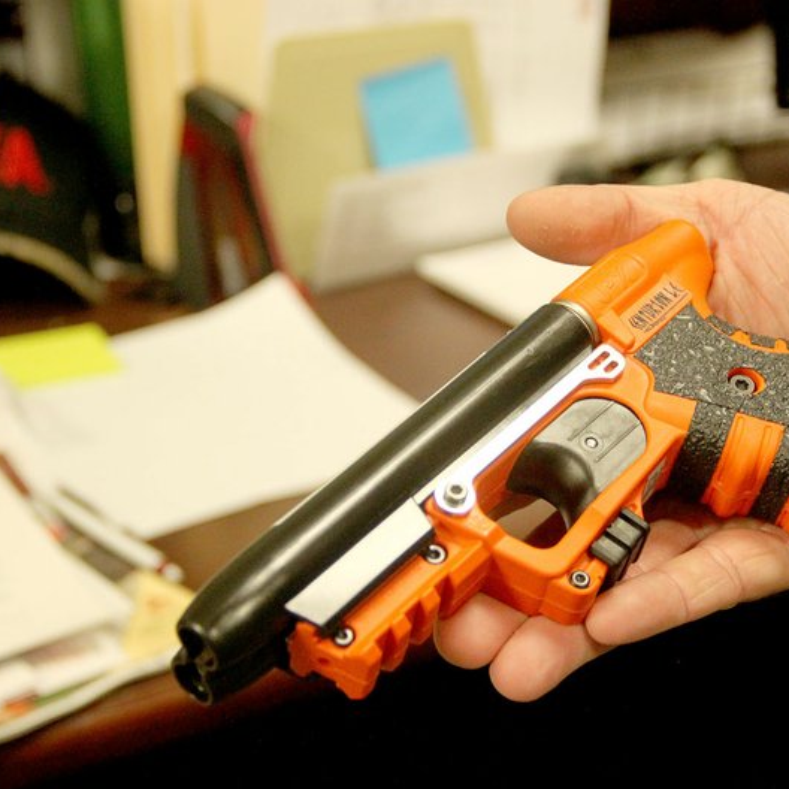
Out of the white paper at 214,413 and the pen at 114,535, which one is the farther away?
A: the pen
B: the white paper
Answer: B
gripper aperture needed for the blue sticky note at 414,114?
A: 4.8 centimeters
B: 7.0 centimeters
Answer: B
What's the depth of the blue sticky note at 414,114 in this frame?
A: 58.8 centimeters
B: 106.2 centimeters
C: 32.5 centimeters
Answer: B
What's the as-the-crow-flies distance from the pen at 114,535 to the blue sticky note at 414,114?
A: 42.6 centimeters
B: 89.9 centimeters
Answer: A
